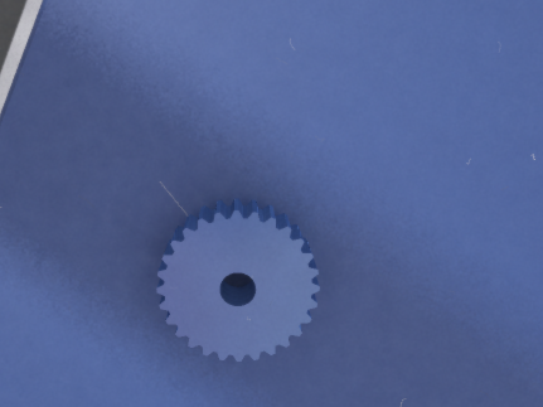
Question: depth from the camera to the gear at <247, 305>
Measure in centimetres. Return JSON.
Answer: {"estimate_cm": 17.7}

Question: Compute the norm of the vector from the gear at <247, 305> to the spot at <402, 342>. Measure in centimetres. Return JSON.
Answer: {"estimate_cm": 6.1}

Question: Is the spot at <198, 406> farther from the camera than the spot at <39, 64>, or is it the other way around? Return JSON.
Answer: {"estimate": "spot at <198, 406>"}

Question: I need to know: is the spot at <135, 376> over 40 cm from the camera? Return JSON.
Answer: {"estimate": false}

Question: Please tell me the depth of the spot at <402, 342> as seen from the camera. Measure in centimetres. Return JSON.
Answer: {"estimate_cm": 20.1}

